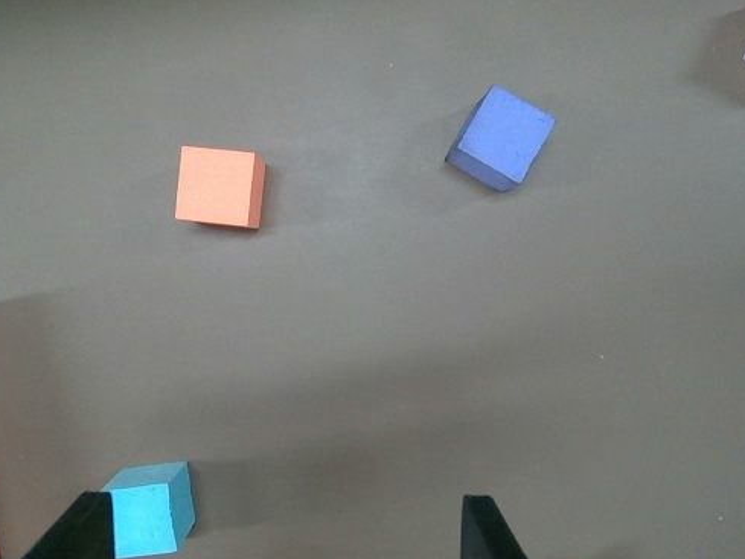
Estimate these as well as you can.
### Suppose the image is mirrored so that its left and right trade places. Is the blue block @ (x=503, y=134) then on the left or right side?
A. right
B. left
B

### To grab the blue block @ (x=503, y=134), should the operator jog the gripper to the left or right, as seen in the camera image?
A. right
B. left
A

